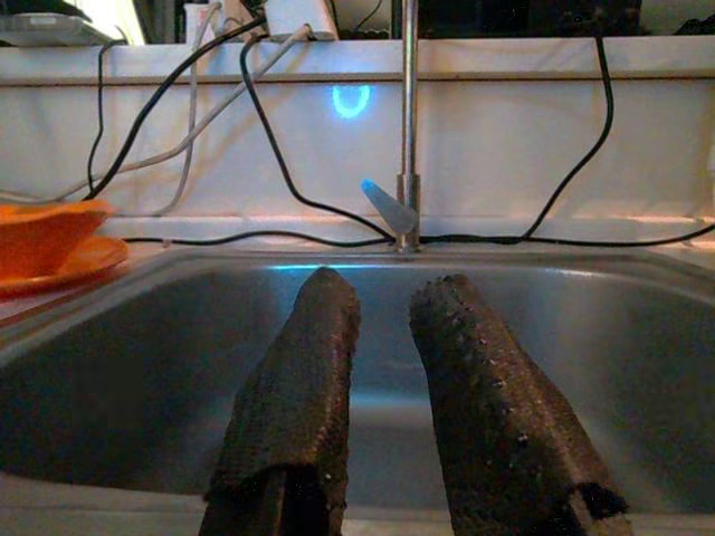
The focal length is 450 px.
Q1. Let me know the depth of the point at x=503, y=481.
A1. Approximately 0.060 m.

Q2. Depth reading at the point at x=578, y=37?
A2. Approximately 0.474 m.

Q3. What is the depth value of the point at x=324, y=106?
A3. Approximately 0.520 m.

